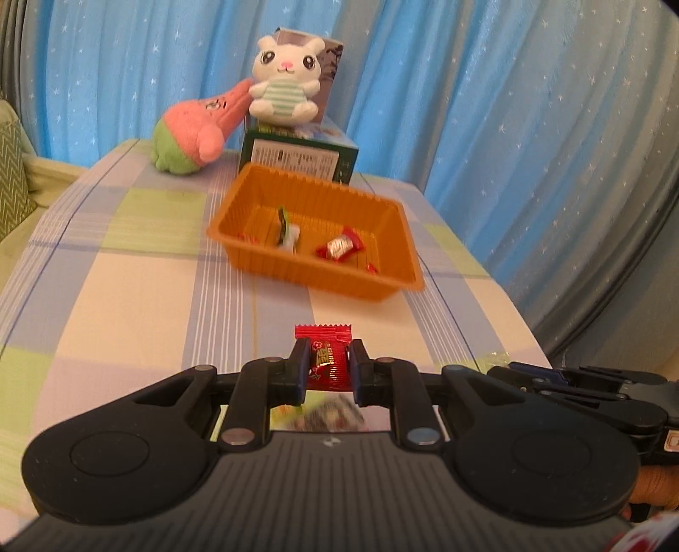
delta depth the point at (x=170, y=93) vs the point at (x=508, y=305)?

210 millimeters

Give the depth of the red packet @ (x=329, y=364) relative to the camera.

141 millimeters

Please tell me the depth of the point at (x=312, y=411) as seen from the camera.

265 millimeters

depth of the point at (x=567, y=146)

759 millimeters

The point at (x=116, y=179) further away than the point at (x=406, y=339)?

yes

